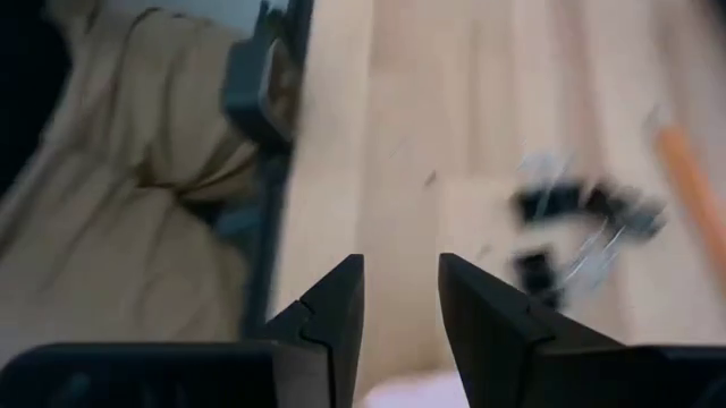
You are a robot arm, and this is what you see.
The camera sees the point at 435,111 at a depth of 229 millimetres.
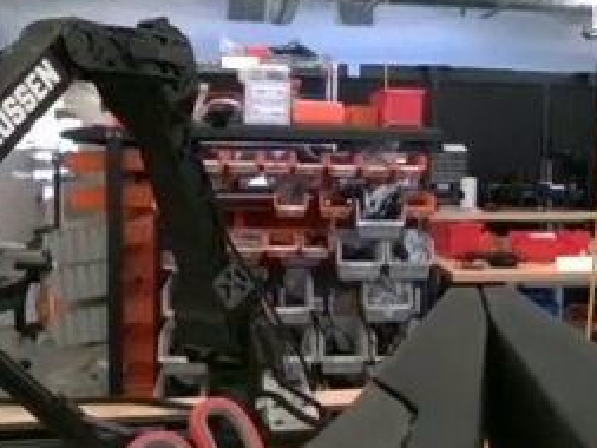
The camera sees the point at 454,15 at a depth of 4944 millimetres.
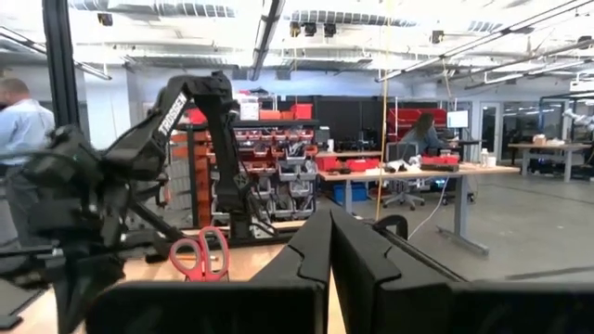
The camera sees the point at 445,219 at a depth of 3426 millimetres.
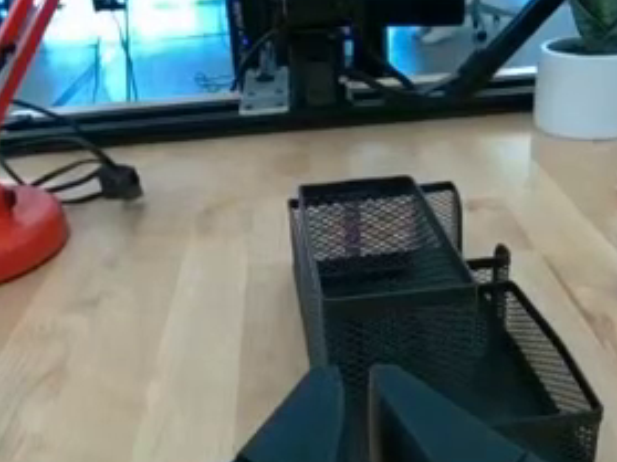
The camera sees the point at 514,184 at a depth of 563 millimetres.
